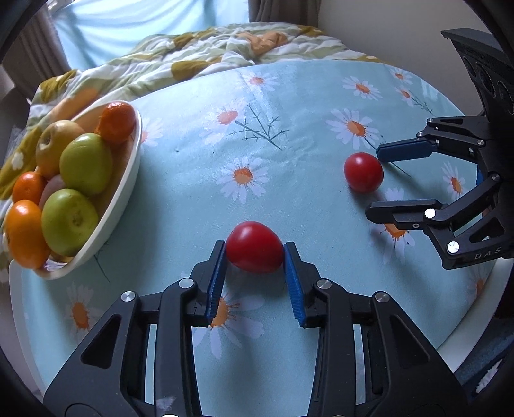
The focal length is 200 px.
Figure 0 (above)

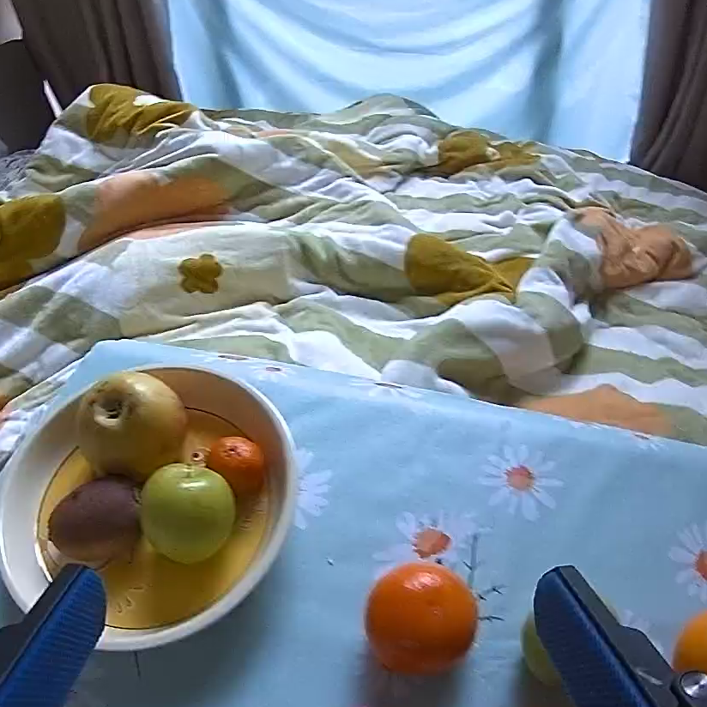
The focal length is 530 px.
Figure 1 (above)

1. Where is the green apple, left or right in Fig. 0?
left
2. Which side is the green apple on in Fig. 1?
left
